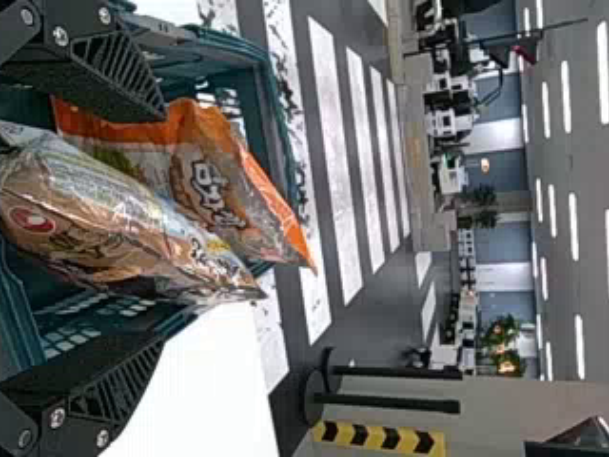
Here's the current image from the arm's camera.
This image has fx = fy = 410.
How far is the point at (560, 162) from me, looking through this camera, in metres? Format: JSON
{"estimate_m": 8.20}
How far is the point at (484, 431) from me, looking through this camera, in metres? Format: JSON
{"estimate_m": 2.32}
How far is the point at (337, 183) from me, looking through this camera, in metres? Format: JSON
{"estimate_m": 3.38}
